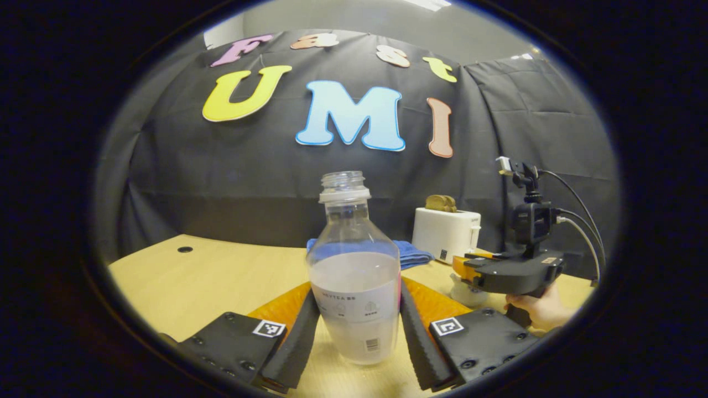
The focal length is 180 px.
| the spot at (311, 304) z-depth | 99 millimetres |
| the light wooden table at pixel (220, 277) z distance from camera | 288 millimetres |
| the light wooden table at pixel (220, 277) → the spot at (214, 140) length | 527 millimetres |
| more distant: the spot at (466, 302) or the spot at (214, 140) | the spot at (214, 140) |
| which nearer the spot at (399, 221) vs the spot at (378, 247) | the spot at (378, 247) |
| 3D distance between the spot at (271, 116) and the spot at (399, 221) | 608 millimetres |
